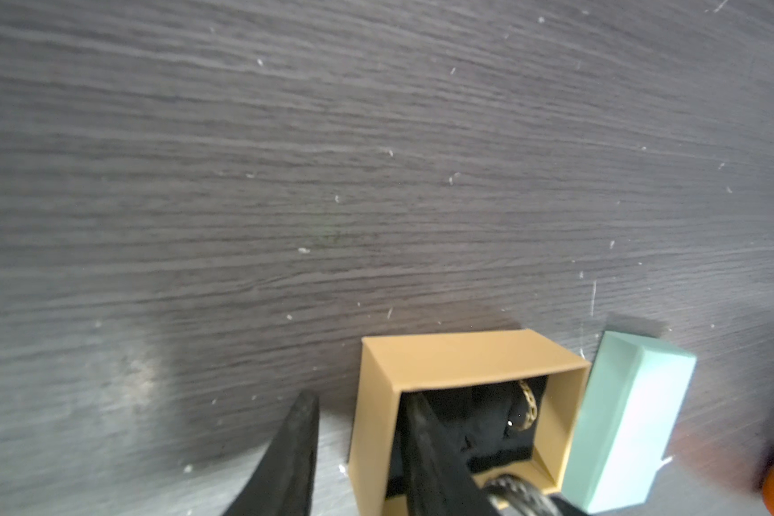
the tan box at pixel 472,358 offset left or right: 0.036 meters right
